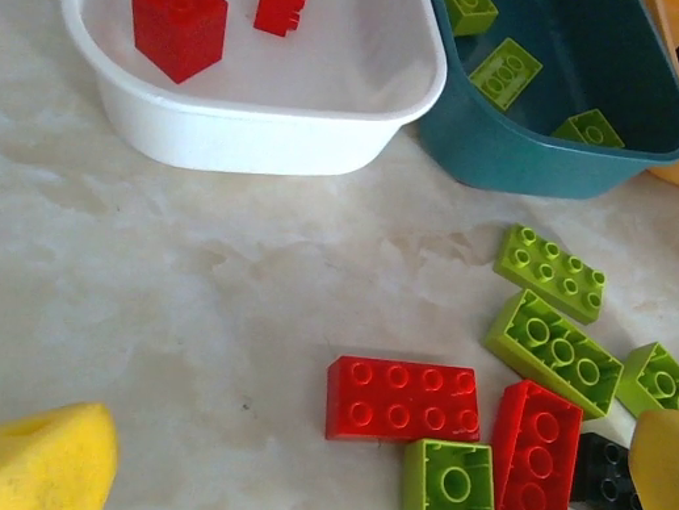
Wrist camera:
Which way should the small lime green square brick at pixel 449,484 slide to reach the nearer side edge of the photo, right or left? Right.
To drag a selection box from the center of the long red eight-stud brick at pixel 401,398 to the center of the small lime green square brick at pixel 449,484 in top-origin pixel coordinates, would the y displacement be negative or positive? Positive.
